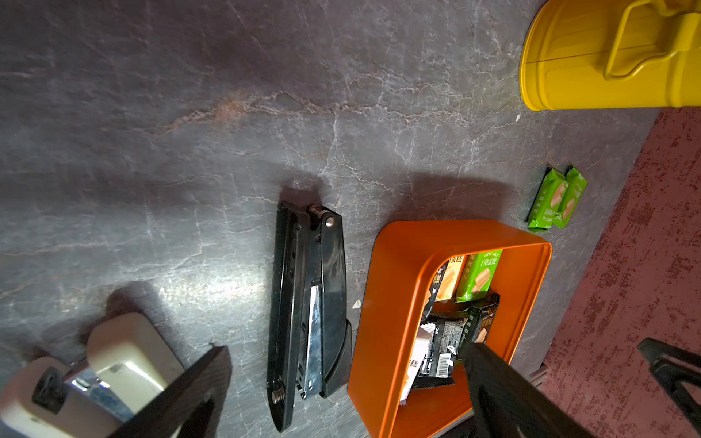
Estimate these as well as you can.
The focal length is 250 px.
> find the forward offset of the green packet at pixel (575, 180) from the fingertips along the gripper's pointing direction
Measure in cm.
26.0 cm
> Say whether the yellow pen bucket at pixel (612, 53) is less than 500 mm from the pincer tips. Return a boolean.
true
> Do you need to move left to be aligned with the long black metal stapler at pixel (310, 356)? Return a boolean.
true
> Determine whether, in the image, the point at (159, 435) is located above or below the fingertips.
below
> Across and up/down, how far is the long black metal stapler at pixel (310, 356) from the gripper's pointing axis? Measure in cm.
left 2.7 cm, then down 7.4 cm
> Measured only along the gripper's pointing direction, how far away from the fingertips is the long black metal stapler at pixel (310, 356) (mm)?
52 mm
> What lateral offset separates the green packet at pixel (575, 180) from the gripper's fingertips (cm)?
right 31.3 cm
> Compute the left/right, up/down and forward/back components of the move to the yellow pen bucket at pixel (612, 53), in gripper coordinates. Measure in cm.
right 18.9 cm, then up 10.7 cm, then forward 14.4 cm
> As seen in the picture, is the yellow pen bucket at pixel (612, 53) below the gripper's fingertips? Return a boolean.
false
